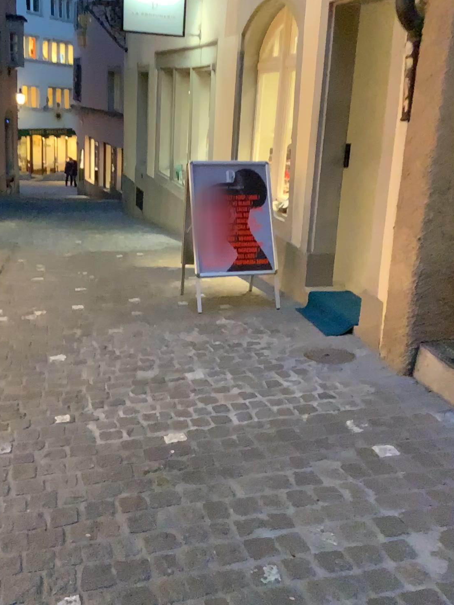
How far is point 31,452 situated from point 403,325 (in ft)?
6.36

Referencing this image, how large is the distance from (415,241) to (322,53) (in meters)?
1.92

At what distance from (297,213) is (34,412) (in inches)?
101

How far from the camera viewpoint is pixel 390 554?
2.11 m

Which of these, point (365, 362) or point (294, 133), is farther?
point (294, 133)

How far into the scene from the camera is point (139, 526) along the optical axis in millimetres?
2205

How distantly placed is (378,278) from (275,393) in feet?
3.34

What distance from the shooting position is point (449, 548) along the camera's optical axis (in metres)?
2.15

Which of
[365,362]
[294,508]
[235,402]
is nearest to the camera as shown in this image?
[294,508]

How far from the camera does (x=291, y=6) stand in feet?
16.1

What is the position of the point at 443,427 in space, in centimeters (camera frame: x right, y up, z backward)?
(96, -55, -296)

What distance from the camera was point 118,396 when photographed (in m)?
3.22

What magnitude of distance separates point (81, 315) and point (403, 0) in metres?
2.82

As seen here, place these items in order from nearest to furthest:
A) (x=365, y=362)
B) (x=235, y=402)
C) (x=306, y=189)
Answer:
(x=235, y=402) < (x=365, y=362) < (x=306, y=189)

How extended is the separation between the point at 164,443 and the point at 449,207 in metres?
1.84

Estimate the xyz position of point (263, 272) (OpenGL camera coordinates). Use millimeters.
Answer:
(276, 225, -4959)

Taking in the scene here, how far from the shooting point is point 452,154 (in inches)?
128

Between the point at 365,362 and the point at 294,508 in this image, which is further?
the point at 365,362

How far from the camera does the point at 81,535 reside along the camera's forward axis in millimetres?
2149

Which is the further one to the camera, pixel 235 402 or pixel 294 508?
pixel 235 402

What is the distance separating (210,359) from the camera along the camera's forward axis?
12.3ft

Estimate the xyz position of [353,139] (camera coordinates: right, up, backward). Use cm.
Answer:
(96, 123, -494)

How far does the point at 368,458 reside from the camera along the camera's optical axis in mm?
2684
